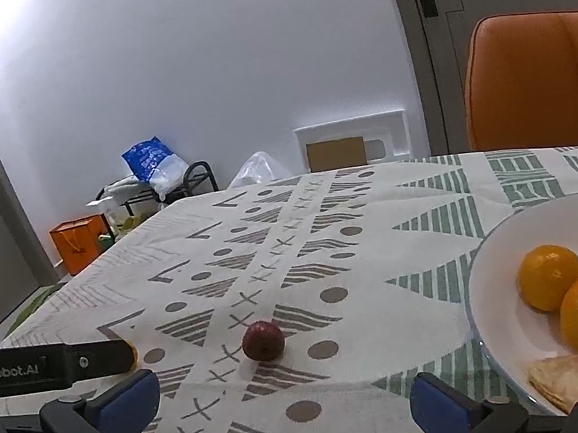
Q1. I need the width of the red fruit at (262, 343). I need it in cm.
A1. Best guess: 2.5 cm.

Q2. Find the distance between the red fruit at (262, 343) and the white bowl at (517, 335). I need it in cm.
A2. The distance is about 14.2 cm.

Q3. Determine whether the white bowl or the red fruit at (262, 343) is closer to the camera.
A3. The white bowl, by the look of it.

